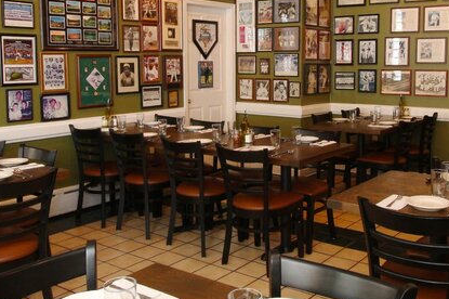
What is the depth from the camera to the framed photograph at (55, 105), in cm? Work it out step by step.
Opposite edges: (40, 107), (70, 107)
Real span across the line of sight ~ 29.5 cm
Span in pixels = 70 - 40 = 30 px
Focal length ~ 560 px
Distance from the camera = focal length * real span / span in pixels = 560 * 29.5 / 30 = 550.7 cm
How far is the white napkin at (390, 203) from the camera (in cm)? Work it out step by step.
Opposite edges: (375, 204), (408, 197)
Real span across the line of sight ~ 16.2 cm
Span in pixels = sqrt((408 - 375)**2 + (204 - 197)**2) = 34 px
Distance from the camera = focal length * real span / span in pixels = 560 * 16.2 / 34 = 266.8 cm
